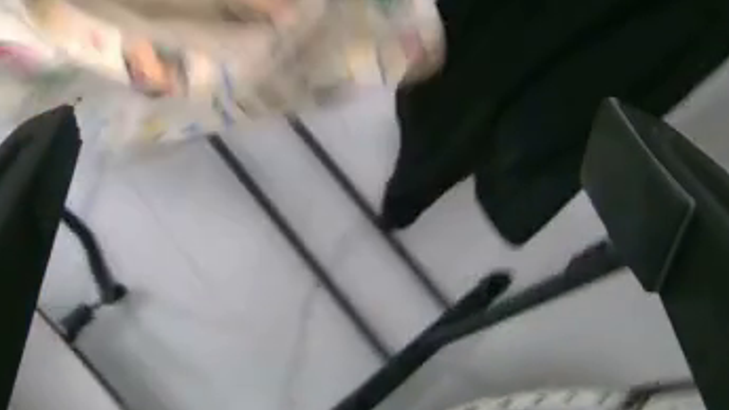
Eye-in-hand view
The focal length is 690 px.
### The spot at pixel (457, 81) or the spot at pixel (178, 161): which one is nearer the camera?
the spot at pixel (457, 81)

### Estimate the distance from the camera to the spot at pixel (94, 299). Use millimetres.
1038 mm

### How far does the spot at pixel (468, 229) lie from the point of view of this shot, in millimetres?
1276 mm

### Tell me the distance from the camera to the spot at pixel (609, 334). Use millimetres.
1298 mm

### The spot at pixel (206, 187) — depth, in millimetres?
1152 mm

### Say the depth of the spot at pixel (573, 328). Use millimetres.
1281 mm

